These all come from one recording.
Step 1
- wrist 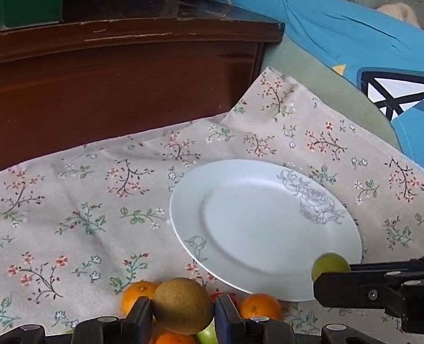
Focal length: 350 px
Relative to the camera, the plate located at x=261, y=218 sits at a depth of 36.9cm.
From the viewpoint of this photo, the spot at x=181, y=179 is 38.3cm away.
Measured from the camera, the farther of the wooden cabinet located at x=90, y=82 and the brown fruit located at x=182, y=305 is the wooden cabinet.
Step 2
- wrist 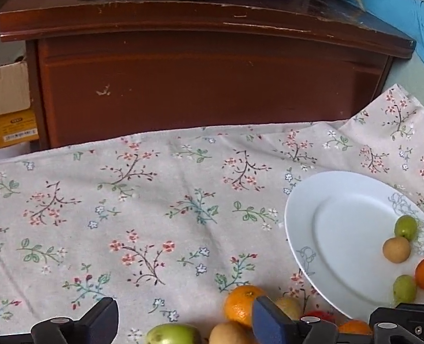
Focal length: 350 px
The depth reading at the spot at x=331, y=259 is 30.9cm.
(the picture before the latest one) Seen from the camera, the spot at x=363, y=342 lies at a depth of 8.1cm.
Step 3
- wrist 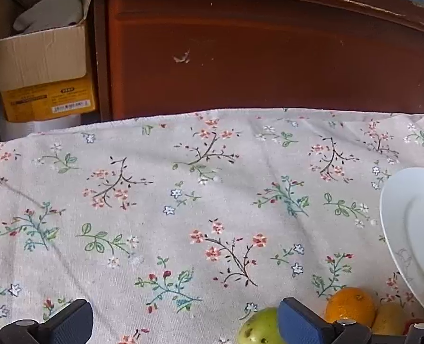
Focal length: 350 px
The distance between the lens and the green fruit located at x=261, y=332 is 18.4cm.
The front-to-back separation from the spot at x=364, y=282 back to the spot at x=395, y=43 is 9.4cm.
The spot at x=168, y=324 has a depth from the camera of 20.1cm.
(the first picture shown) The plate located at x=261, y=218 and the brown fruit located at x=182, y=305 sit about 24.0cm from each other.
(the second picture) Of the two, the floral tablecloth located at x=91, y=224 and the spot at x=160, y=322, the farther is the floral tablecloth located at x=91, y=224.
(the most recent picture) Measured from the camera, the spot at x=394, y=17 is 29.5cm away.
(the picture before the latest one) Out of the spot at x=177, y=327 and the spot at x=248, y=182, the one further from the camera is the spot at x=248, y=182.
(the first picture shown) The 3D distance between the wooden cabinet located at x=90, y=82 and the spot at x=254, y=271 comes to 26.5cm.
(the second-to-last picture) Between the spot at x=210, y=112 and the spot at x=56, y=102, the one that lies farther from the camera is the spot at x=210, y=112.
